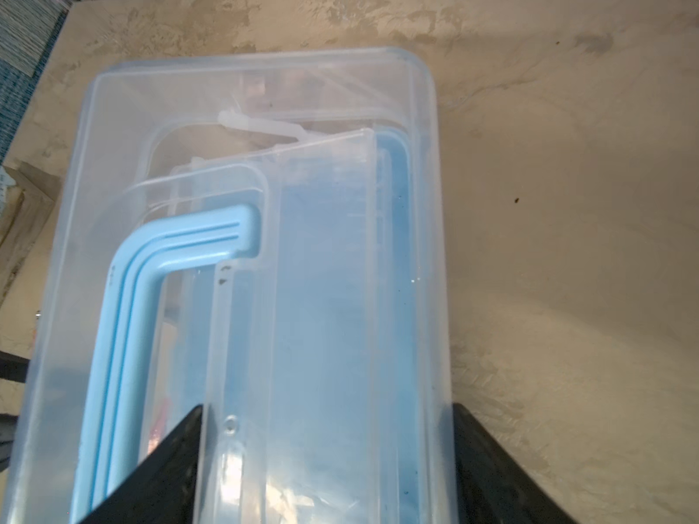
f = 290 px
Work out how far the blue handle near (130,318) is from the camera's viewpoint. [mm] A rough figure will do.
101 mm.

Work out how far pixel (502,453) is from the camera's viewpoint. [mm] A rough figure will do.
78 mm.

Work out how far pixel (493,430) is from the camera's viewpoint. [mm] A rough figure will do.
193 mm.

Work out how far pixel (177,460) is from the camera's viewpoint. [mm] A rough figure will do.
70 mm.

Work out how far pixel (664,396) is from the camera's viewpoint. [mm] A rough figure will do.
176 mm.

